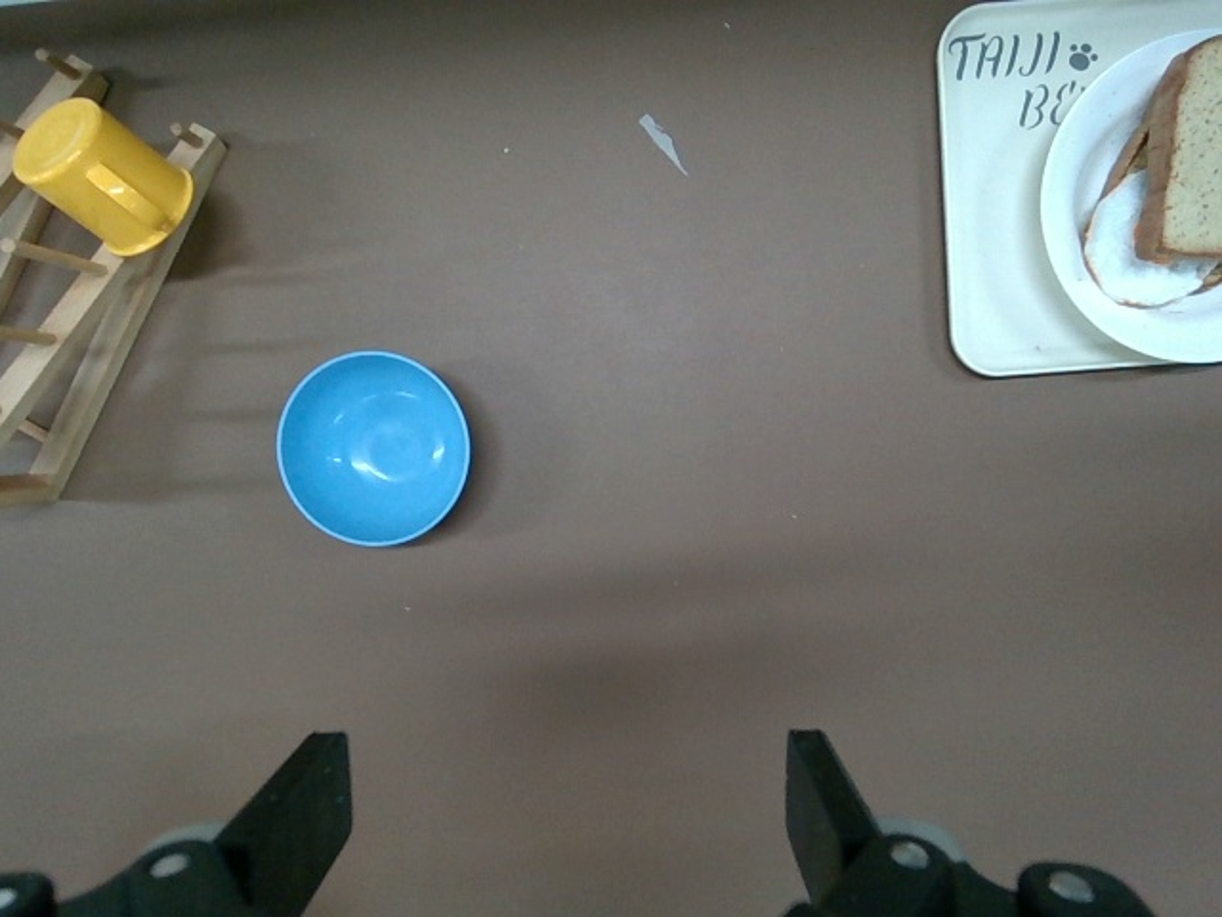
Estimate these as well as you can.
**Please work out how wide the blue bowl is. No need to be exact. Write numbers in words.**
Thirteen centimetres

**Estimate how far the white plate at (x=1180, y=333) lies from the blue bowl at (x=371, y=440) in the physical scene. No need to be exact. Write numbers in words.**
Sixty centimetres

